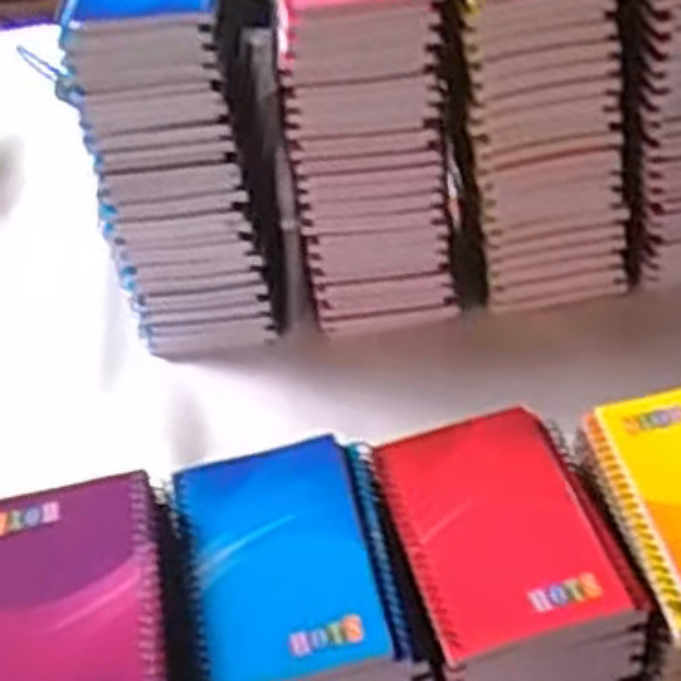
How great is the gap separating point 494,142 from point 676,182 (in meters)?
0.122

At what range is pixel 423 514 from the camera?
0.535 metres

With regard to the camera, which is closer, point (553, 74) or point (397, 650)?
point (397, 650)

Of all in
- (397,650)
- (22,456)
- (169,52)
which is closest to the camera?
(397,650)

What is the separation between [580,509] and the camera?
0.527 metres

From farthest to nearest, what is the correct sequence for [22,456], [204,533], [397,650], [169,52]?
1. [22,456]
2. [169,52]
3. [204,533]
4. [397,650]

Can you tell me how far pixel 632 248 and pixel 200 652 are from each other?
420 mm

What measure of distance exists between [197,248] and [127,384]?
0.102m

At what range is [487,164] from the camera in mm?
726

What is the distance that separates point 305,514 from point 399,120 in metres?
0.273

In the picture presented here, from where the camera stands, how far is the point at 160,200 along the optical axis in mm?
735

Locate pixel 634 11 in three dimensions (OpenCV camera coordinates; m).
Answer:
(0.168, -0.188, 0.688)

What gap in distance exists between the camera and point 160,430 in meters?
0.734

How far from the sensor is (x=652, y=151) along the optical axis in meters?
0.731

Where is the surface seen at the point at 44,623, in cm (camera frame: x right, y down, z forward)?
(-11.9, 11.3, 47.2)

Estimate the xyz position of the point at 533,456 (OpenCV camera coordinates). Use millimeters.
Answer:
(91, 54, 552)

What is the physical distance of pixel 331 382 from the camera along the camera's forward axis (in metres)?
0.746

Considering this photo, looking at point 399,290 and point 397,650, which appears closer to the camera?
point 397,650

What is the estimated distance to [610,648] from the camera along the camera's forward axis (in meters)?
0.508

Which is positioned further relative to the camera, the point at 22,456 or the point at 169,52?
the point at 22,456

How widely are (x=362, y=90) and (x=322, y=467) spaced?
245 mm

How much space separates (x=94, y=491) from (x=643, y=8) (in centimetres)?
41.1

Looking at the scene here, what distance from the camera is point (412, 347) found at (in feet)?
2.508
